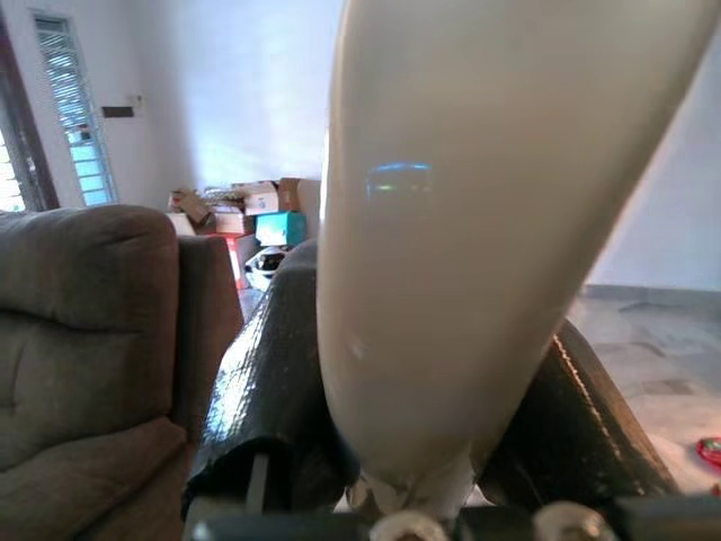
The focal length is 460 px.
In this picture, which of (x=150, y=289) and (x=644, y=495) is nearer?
(x=644, y=495)

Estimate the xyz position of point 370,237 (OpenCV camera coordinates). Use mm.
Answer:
(2, -4, 69)

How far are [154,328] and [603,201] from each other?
87.7 cm

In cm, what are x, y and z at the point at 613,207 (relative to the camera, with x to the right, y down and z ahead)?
(3.6, -0.8, 6.5)

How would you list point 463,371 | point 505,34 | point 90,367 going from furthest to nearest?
point 90,367, point 463,371, point 505,34

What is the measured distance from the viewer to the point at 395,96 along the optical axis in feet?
0.20

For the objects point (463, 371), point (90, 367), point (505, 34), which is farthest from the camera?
point (90, 367)

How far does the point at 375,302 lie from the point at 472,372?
0.78 inches

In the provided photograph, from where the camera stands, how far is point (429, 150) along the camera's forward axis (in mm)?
62

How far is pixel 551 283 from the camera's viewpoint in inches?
2.67

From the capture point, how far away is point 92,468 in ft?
2.55

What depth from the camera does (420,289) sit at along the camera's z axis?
0.225 ft

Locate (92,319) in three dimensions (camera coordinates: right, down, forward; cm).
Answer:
(-47.8, 9.8, 82.0)

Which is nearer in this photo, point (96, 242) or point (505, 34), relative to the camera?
point (505, 34)

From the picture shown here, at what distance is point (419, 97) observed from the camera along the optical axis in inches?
2.33

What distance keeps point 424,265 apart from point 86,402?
0.93m

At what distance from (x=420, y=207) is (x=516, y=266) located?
1.6cm

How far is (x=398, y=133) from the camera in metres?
0.06

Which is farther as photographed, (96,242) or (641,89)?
(96,242)

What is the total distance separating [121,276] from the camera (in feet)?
2.63

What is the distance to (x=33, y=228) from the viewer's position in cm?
89.0

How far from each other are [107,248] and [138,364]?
21.3 cm
